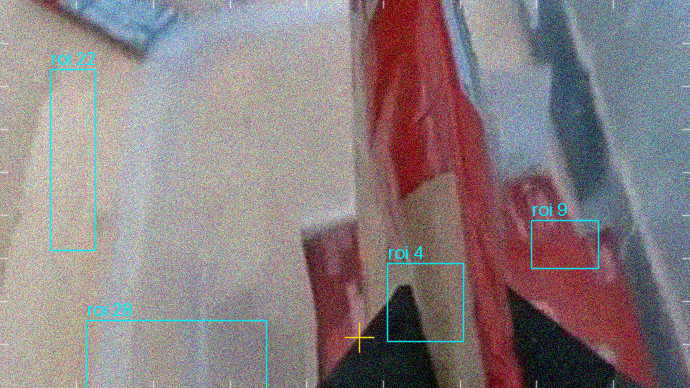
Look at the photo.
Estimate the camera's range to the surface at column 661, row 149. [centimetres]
25
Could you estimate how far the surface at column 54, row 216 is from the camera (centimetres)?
41
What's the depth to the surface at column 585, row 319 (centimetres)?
25
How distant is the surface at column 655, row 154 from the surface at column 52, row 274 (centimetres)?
30
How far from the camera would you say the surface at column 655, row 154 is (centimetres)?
26
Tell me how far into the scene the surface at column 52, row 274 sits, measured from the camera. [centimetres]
38
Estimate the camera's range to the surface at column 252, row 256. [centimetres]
37
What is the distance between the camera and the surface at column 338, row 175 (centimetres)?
39
